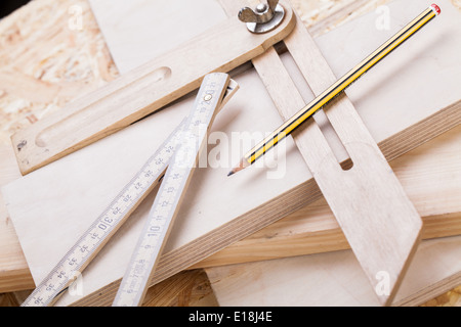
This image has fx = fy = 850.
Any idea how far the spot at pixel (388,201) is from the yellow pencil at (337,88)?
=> 8.4 centimeters
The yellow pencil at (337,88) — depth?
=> 53.6 centimeters
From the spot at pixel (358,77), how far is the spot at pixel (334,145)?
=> 4.8 centimeters
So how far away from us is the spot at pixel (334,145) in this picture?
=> 52.8 centimeters
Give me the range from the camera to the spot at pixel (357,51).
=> 57.2 centimeters
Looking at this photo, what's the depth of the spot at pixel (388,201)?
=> 49.8 centimeters
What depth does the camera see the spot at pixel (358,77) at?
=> 54.0 centimeters
